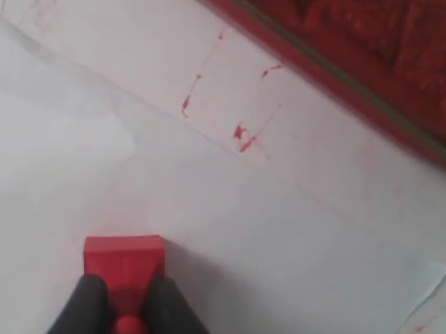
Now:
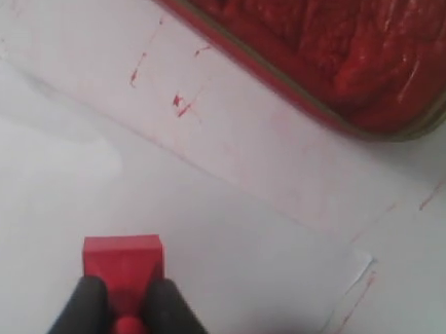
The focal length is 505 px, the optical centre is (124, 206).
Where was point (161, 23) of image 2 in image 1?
[221, 37]
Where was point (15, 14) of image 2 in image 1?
[40, 31]
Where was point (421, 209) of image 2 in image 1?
out of view
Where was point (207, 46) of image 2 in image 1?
[277, 65]
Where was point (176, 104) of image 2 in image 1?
[238, 136]
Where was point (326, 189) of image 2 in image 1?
[421, 237]
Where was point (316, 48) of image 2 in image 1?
[417, 66]
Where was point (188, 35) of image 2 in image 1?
[254, 51]
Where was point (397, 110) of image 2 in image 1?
out of view
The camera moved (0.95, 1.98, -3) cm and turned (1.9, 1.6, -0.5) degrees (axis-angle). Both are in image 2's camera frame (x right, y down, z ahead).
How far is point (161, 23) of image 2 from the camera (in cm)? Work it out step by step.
Match in image 1: (221, 37)
Lens distortion: small
Without the rotation = (221, 37) rotated by (-1.9, -1.6, 0.5) degrees = (207, 57)
Disparity in x = 207 - 161 = 46 px
Pixels from centre = 207 - 124 = 83 px
Depth = (focal length × move right - pixels from centre × move ahead) / disparity = (505 × 0.95 - 83 × (-3)) / 46 = (479.75 - (-249)) / 46 = 728.75 / 46 = 15.8 cm
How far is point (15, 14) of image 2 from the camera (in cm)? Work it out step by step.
Match in image 1: (40, 31)
Lens distortion: small
Without the rotation = (40, 31) rotated by (-1.9, -1.6, 0.5) degrees = (28, 48)
Disparity in y = 48 - 14 = 34 px
Pixels from centre = 48 - 206 = -158 px
Depth = (focal length × move down - pixels from centre × move ahead) / disparity = (505 × 1.98 - (-158) × (-3)) / 34 = (999.9 - 474) / 34 = 525.9 / 34 = 15.5 cm
